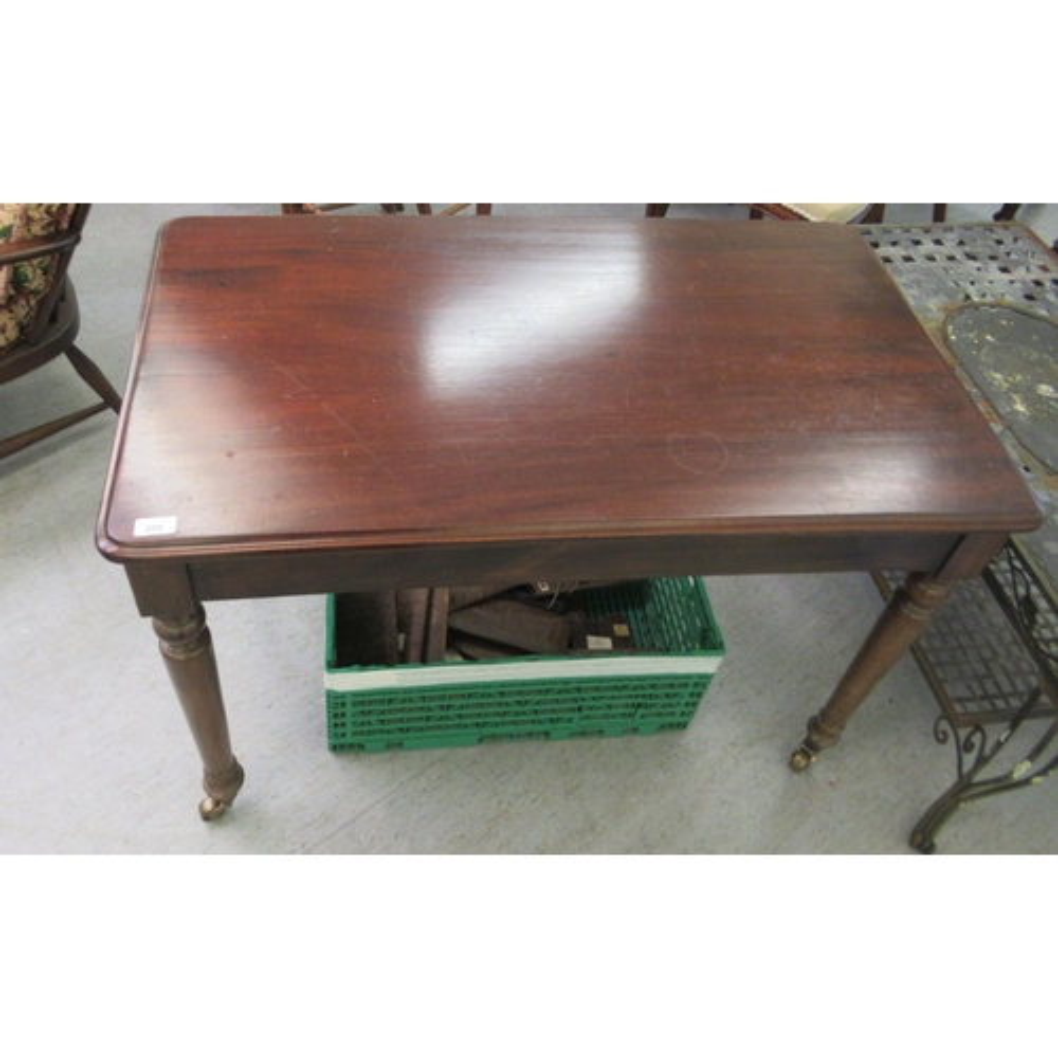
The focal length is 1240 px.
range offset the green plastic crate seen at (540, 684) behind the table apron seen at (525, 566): 0.4 m
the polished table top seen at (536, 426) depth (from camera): 1.7 m
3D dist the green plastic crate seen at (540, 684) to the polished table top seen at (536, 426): 0.5 m
